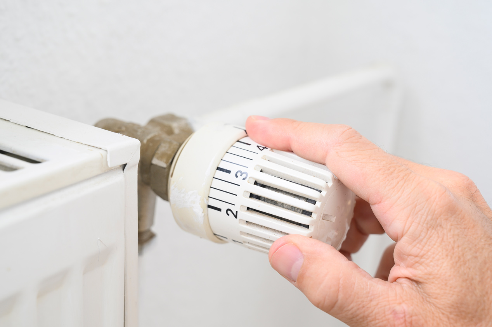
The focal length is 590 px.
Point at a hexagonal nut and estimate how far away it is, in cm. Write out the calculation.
Pixel: (162, 167)
Opposite edges: (157, 194), (168, 139)
Apparent size = sqrt((168 - 157)**2 + (194 - 139)**2) = 56 px
Physical size ~ 2.4 cm
Depth = focal length * physical size / apparent size = 590 * 2.4 / 56 = 25.3 cm
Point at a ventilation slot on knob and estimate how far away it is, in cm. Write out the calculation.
Pixel: (276, 217)
Opposite edges: (246, 209), (308, 227)
Apparent size = sqrt((308 - 246)**2 + (227 - 209)**2) = 65 px
Physical size ~ 2.6 cm
Depth = focal length * physical size / apparent size = 590 * 2.6 / 65 = 23.6 cm
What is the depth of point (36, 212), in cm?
18.4
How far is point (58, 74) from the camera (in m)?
0.313
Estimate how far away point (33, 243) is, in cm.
18.6
